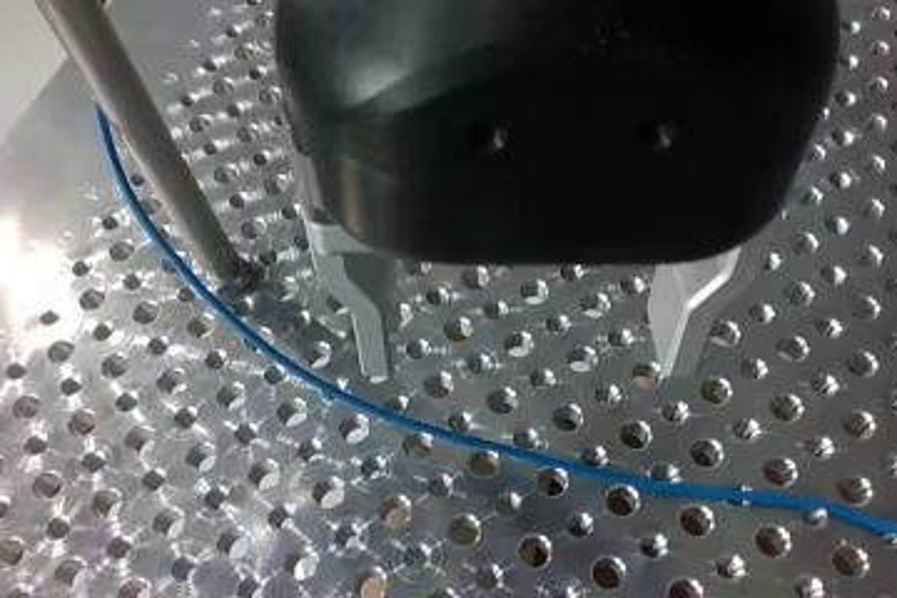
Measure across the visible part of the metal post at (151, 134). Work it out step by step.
Real span ~ 1.1 cm
Endpoints: (130, 147), (166, 125)
Apparent span = sqrt((166 - 130)**2 + (147 - 125)**2) = 42 px
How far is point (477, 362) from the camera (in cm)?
23.4
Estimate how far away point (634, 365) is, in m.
0.230
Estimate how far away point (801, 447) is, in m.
0.215
